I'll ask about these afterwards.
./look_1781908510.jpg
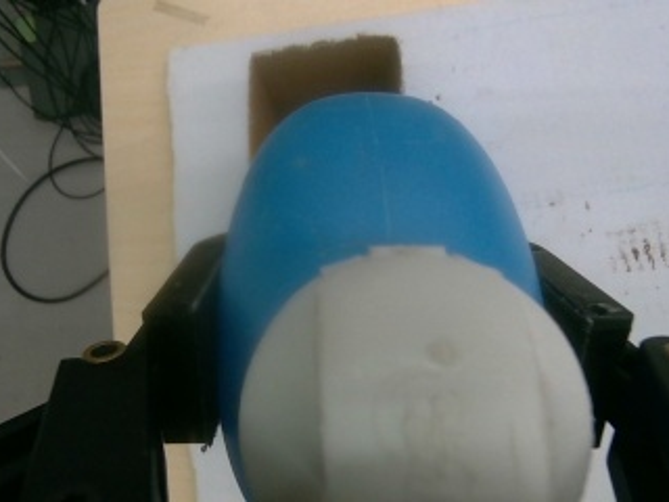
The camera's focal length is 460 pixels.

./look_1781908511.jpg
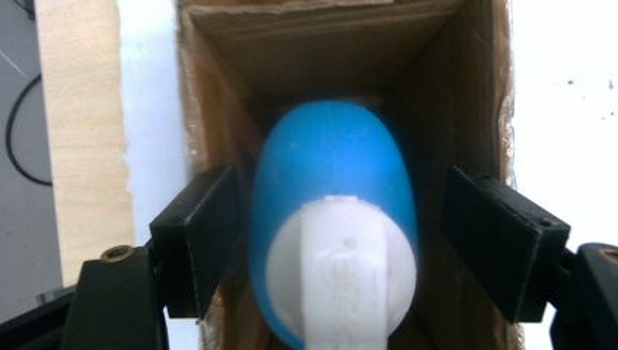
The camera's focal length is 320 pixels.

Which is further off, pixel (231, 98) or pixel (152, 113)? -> pixel (152, 113)
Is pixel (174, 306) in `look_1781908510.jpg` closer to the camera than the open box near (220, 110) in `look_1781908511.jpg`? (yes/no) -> yes
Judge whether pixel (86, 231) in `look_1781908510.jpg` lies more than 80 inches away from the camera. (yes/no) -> no
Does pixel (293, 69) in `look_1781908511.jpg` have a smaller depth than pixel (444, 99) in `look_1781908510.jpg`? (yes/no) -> yes
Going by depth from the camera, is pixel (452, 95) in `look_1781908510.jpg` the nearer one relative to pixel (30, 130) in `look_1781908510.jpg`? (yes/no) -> yes
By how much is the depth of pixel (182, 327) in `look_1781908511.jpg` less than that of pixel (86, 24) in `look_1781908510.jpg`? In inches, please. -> 33 inches
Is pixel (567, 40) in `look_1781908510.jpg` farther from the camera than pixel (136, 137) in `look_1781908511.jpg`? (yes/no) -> yes
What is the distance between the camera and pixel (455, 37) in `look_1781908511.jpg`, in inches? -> 4 inches
